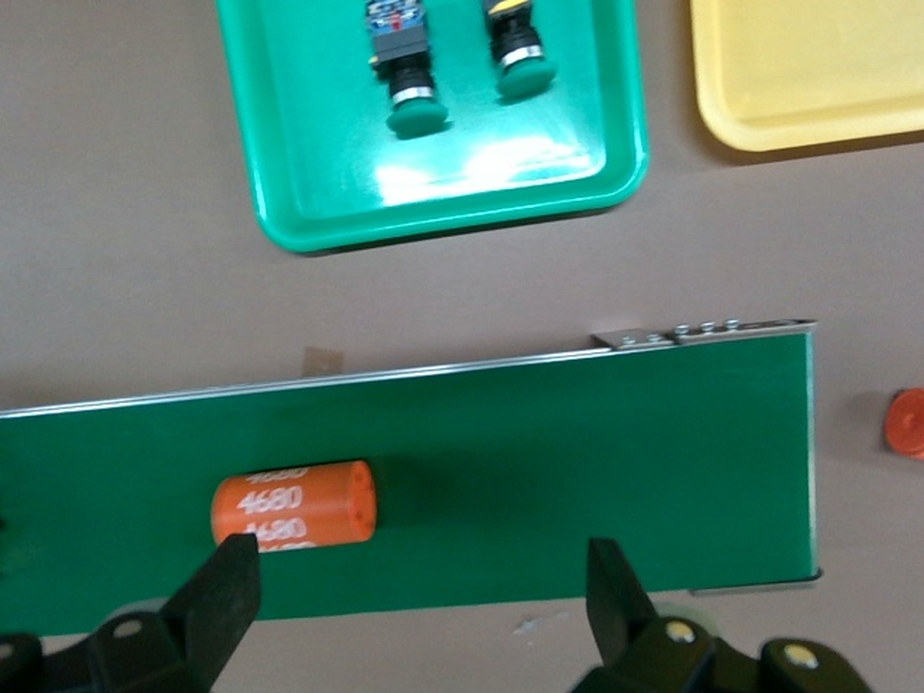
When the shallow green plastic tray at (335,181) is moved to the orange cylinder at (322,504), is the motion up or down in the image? Down.
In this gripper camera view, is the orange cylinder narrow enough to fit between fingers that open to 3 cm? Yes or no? No.
